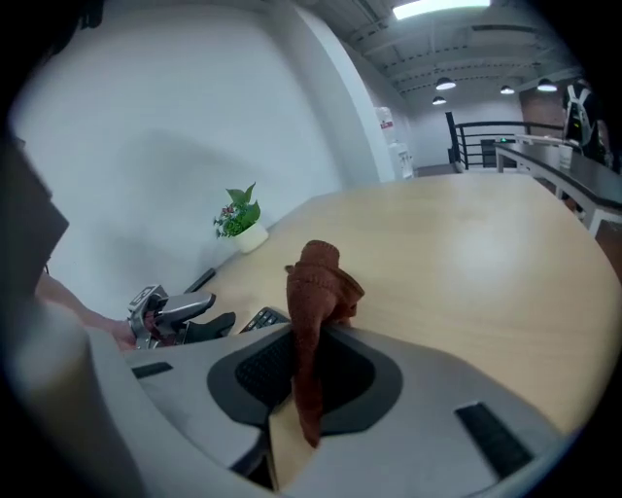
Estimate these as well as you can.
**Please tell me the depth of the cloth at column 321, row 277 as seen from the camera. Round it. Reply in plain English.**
From where the picture was taken, the cloth at column 321, row 277 is about 10cm away.

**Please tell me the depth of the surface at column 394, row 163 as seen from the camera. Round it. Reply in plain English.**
From where the picture was taken, the surface at column 394, row 163 is about 136cm away.

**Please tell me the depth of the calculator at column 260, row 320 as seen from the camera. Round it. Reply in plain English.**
From where the picture was taken, the calculator at column 260, row 320 is about 20cm away.

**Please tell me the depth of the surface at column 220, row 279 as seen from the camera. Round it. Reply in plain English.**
From where the picture was taken, the surface at column 220, row 279 is about 43cm away.

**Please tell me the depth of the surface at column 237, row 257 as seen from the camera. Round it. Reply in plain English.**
From where the picture was taken, the surface at column 237, row 257 is about 53cm away.

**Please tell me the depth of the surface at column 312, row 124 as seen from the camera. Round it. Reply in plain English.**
From where the picture was taken, the surface at column 312, row 124 is about 85cm away.

